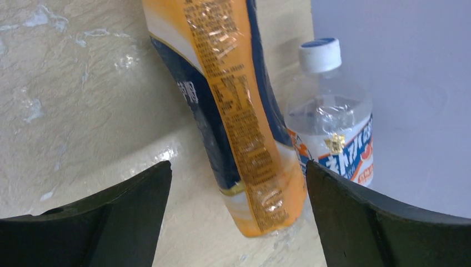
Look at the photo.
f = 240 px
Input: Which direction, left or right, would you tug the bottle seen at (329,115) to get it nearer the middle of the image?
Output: left
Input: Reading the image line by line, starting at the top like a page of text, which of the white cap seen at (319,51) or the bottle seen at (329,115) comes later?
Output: the bottle
